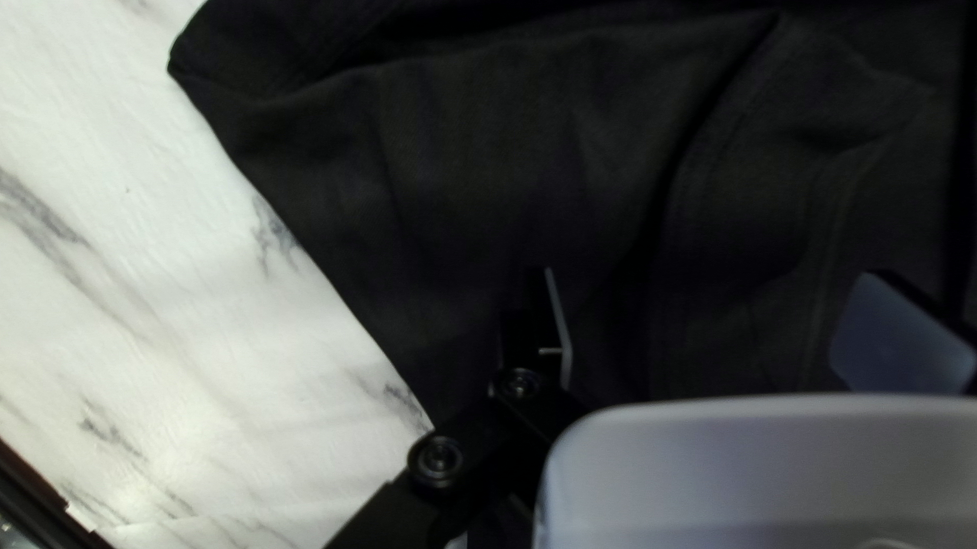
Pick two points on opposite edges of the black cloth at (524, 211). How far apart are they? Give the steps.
Actual span ≈ 21.0 cm
Edge pixels: (277, 211), (952, 211)
Apparent span = 952 - 277 = 675 px
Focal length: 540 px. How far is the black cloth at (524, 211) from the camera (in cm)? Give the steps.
Depth = focal length · actual span / apparent span = 540 · 21.0 / 675 = 16.8 cm
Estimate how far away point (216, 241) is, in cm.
20.7
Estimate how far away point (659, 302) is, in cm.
18.1
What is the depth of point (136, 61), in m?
0.173
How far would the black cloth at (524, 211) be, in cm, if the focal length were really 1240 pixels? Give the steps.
Depth = focal length · actual span / apparent span = 1240 · 21.0 / 675 = 38.6 cm
